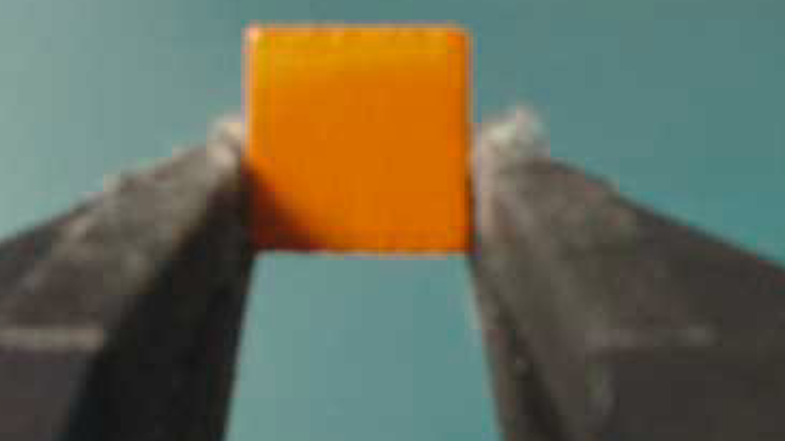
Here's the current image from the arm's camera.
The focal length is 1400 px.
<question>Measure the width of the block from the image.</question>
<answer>~23 mm</answer>
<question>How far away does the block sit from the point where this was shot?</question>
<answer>~143 mm</answer>
